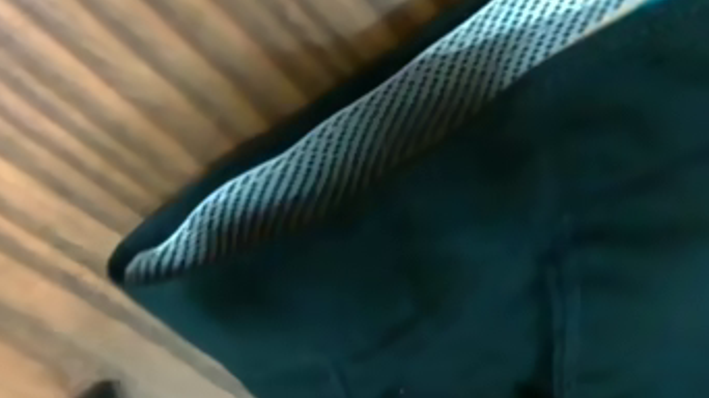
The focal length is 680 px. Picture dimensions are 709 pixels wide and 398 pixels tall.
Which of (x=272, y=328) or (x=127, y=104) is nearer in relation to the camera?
(x=127, y=104)

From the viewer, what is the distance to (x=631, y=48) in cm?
11.9

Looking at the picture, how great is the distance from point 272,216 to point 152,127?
2.9 cm

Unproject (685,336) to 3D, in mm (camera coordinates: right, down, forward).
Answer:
(82, 34, 171)

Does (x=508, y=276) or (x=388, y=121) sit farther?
(x=508, y=276)

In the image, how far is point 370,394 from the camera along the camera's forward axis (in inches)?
6.32

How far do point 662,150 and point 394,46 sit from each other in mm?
59

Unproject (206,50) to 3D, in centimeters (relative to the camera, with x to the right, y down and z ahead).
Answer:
(-2.4, -2.4, 10.7)

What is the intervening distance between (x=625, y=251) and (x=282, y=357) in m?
0.078

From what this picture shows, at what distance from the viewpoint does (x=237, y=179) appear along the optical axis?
0.122 m

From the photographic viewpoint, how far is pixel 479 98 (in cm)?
12.0

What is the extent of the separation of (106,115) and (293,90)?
0.032 meters

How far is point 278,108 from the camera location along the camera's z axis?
11.6 centimetres

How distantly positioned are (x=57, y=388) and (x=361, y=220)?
0.082 m

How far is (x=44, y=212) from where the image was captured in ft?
0.394

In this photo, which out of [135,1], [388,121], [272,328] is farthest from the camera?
[272,328]

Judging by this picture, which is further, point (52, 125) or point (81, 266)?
point (81, 266)

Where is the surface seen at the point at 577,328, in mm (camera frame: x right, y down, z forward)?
(51, 30, 159)

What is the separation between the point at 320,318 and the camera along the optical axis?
0.467ft

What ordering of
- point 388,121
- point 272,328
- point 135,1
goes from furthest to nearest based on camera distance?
point 272,328 > point 388,121 > point 135,1

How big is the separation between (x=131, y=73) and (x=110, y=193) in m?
0.025

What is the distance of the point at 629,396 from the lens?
0.182 meters

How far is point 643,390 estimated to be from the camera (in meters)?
0.182
